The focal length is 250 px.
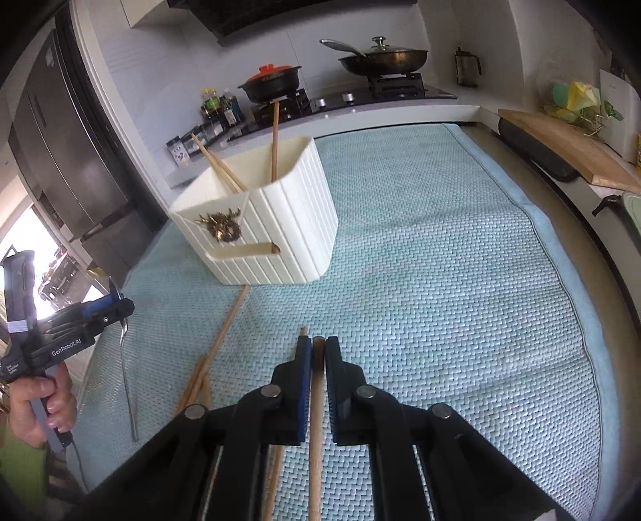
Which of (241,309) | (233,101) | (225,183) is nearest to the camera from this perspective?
(241,309)

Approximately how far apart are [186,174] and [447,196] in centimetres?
78.9

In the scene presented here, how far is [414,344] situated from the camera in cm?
19.4

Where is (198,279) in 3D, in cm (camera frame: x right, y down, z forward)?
(-17.9, 0.4, 34.3)

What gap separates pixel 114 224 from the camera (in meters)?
0.840

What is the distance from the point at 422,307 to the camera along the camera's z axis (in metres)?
0.213

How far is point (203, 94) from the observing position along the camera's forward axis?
2.830ft

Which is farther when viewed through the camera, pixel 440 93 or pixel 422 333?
pixel 440 93

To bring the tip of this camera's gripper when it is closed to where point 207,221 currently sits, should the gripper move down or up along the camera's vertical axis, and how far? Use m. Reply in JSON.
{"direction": "up", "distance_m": 0.091}

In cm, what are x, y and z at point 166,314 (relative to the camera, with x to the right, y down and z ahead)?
(-22.3, 5.6, 31.5)

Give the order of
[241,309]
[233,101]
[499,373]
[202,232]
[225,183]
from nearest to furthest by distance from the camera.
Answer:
[499,373] < [202,232] < [241,309] < [225,183] < [233,101]

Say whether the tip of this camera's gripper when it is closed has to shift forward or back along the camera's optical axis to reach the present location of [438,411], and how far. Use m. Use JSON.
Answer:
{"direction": "back", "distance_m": 0.070}

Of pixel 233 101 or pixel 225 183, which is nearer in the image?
pixel 225 183

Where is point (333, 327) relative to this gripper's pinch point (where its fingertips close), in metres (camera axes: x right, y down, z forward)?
(0.015, 0.010, 0.097)

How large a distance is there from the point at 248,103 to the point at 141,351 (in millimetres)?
1188

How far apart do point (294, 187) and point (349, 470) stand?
0.762 feet

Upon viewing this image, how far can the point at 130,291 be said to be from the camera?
1.284 feet

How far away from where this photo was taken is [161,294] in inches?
13.80

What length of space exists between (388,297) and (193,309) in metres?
0.248

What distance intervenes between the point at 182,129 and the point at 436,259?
1051 mm

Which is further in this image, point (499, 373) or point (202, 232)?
point (202, 232)

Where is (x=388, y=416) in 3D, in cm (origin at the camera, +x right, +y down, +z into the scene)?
(2.0, 4.0, 6.0)

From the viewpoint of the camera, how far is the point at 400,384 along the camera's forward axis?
0.579 ft

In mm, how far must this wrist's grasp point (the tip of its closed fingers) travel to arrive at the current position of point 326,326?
100

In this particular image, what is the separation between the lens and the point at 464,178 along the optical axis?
326 mm

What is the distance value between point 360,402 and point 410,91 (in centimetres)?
88.2

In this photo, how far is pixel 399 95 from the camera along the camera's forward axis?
0.592 m
